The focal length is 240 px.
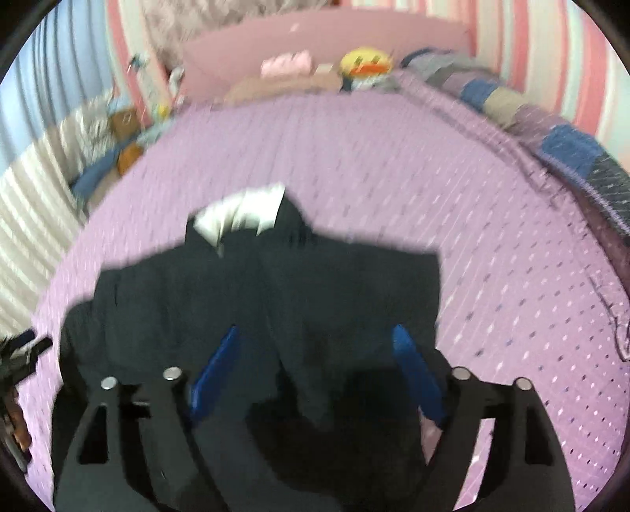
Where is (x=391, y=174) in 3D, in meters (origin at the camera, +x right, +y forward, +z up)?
(0.164, 0.492, 0.184)

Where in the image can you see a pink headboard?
(335, 43)

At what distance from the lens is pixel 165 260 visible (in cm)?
32.0

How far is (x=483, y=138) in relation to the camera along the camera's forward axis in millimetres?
557

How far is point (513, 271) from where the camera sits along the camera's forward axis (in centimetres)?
29.9

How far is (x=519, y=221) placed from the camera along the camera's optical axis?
1.191 feet

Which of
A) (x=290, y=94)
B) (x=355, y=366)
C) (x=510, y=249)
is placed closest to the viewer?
(x=355, y=366)

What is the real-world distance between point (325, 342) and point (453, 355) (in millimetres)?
162

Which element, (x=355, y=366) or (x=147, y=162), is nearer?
(x=355, y=366)

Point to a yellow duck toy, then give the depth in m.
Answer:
(366, 63), 1.013 m

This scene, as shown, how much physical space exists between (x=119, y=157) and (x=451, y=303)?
2029mm

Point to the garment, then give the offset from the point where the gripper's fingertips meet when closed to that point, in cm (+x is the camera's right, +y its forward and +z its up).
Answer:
(276, 295), offset (-4.5, 13.8, -0.5)

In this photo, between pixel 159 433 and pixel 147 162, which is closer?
pixel 159 433

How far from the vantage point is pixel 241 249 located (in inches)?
12.51

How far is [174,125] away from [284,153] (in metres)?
0.93

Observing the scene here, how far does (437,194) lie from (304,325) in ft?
1.24

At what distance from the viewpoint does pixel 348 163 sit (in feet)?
1.75

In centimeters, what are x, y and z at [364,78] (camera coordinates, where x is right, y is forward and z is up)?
(27.1, 106.5, 100.7)

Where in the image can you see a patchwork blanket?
(563,146)

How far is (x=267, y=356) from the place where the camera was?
228mm

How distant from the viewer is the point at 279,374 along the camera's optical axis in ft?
0.69
